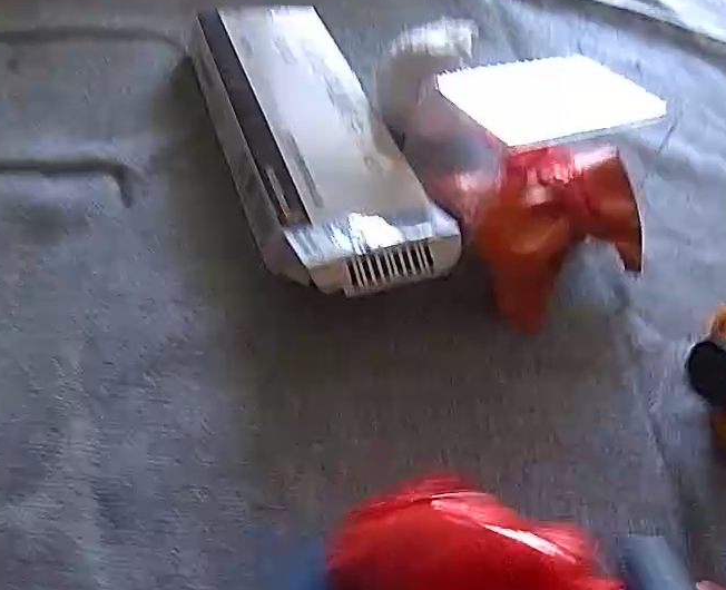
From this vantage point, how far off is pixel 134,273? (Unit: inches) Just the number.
6.9

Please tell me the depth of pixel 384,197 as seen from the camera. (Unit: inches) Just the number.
7.4

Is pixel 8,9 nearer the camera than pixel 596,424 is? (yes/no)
No.

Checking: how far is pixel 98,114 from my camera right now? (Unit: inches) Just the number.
8.0

